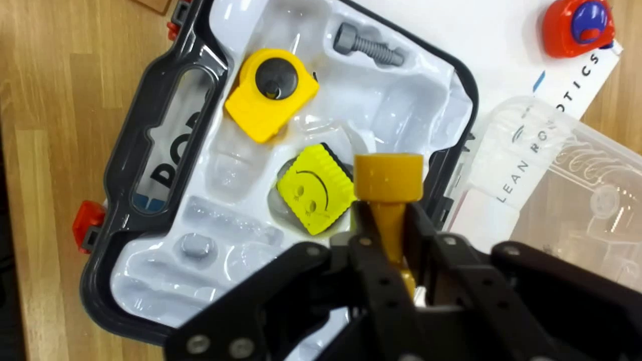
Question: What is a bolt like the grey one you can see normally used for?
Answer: It is used to fasten parts together.

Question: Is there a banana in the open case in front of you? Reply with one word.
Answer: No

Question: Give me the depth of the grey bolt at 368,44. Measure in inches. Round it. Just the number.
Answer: 11

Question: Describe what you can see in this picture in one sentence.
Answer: A black gripper holds an orange-yellow object over an open case with a white molded tray containing a yellow tape-measure-like toy, a yellow block with a smiley face and a grey bolt, all on a wooden surface.

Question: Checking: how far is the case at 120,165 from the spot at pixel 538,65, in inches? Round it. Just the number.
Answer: 15

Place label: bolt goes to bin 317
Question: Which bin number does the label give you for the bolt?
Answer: Bin 317

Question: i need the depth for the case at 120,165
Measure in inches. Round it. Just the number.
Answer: 10

